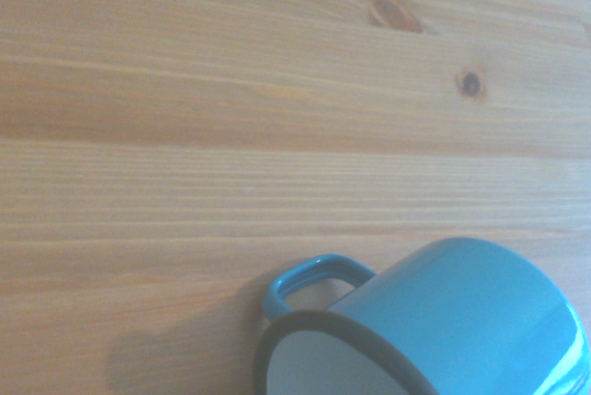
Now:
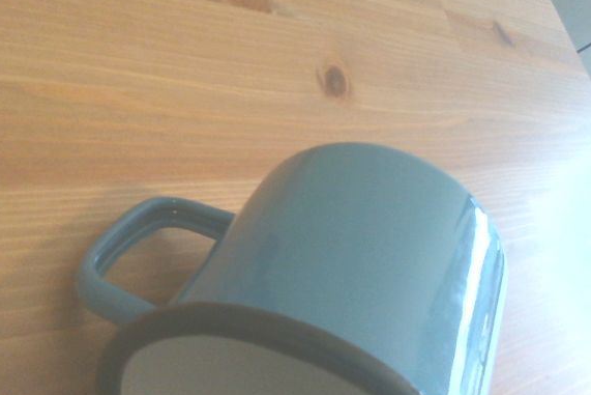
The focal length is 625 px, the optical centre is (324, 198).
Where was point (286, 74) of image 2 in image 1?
[430, 79]
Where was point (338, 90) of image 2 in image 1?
[473, 91]
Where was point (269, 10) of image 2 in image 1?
[420, 31]
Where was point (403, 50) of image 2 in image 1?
[537, 59]
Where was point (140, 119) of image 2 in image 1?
[321, 110]
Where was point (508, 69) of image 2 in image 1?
out of view
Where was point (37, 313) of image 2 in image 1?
[257, 225]
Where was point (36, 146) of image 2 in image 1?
[258, 125]
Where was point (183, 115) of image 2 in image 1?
[351, 108]
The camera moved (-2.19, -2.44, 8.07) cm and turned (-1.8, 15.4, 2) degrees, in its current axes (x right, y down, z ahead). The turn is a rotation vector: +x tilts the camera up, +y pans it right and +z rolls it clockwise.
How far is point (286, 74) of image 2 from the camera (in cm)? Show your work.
Match in image 1: (430, 79)
Lens distortion: small
Corrected for the turn = (430, 79) rotated by (1.8, -15.4, -2) degrees = (256, 59)
Parallax in x = 256 − 286 = -30 px
Pixels from centre = 256 − 324 = -68 px
Depth = (focal length × move right − pixels from centre × move ahead) ÷ parallax = (625 × (-2.19) − (-68) × 8.07) ÷ (-30) = (-1368.75 − (-548.76)) ÷ (-30) = -819.99 ÷ (-30) = 27.3 cm
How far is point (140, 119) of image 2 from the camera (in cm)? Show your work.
Match in image 1: (321, 110)
Lens distortion: small
Corrected for the turn = (321, 110) rotated by (1.8, -15.4, -2) degrees = (145, 89)
Parallax in y = 89 − 119 = -30 px
Pixels from centre = 89 − 198 = -109 px
Depth = (focal length × move down − pixels from centre × move ahead) ÷ parallax = (625 × (-2.44) − (-109) × 8.07) ÷ (-30) = (-1525 − (-879.63)) ÷ (-30) = -645.37 ÷ (-30) = 21.5 cm
